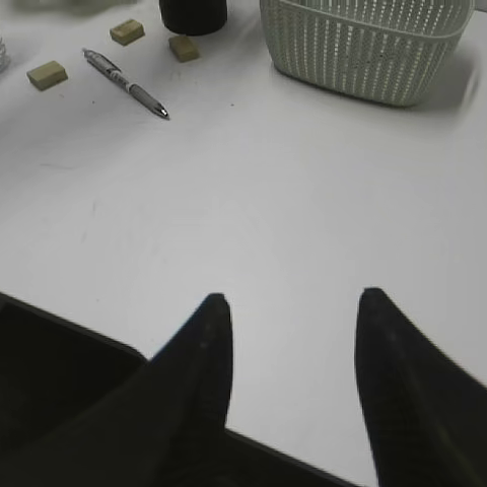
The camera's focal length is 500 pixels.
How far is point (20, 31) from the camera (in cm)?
57.6
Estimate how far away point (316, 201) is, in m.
0.441
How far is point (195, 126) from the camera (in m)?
0.495
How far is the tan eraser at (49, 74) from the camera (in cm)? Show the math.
Actual size ≈ 3.4 cm
Edge pixels: (32, 83), (63, 68)
Size in the image = √((63 - 32)² + (83 - 68)²) = 34 px
Distance = focal length · actual size / size in the image = 500 · 3.4 / 34 = 50.0 cm
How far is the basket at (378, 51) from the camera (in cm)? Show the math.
Actual size ≈ 18.4 cm
Edge pixels: (270, 53), (450, 53)
Size in the image = 450 - 270 = 180 px
Distance = focal length · actual size / size in the image = 500 · 18.4 / 180 = 51.1 cm
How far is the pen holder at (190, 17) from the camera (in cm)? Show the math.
Actual size ≈ 7.4 cm
Edge pixels: (162, 17), (226, 17)
Size in the image = 226 - 162 = 64 px
Distance = focal length · actual size / size in the image = 500 · 7.4 / 64 = 57.8 cm
